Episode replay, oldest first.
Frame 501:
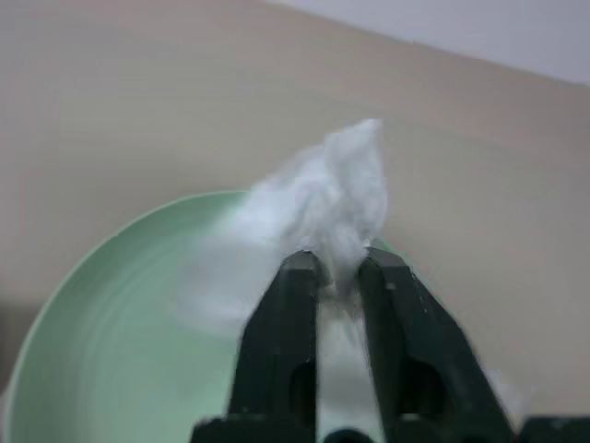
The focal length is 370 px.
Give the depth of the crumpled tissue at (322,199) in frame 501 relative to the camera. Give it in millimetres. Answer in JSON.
{"result_mm": 103}
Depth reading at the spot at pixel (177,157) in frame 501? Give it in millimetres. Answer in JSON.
{"result_mm": 253}
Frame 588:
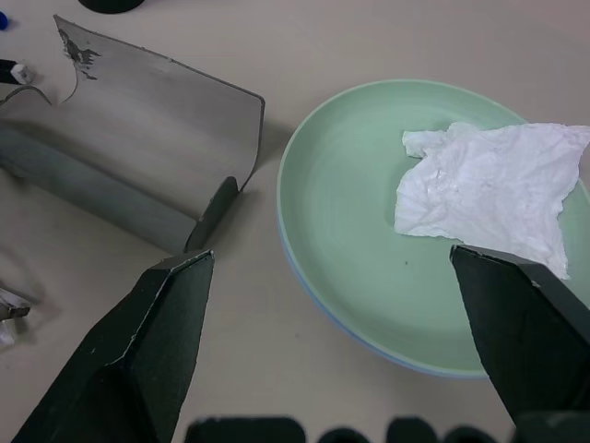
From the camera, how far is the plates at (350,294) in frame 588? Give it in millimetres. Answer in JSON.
{"result_mm": 198}
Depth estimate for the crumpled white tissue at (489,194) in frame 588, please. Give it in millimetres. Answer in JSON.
{"result_mm": 223}
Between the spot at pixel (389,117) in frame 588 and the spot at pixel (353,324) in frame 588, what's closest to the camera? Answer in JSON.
{"result": "spot at pixel (353,324) in frame 588"}
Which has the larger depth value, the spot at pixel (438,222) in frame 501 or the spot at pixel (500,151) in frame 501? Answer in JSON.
{"result": "spot at pixel (500,151) in frame 501"}
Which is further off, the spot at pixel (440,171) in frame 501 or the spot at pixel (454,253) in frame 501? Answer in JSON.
{"result": "spot at pixel (440,171) in frame 501"}
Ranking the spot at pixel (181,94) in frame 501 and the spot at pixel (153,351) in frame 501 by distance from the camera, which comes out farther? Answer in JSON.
{"result": "spot at pixel (181,94) in frame 501"}
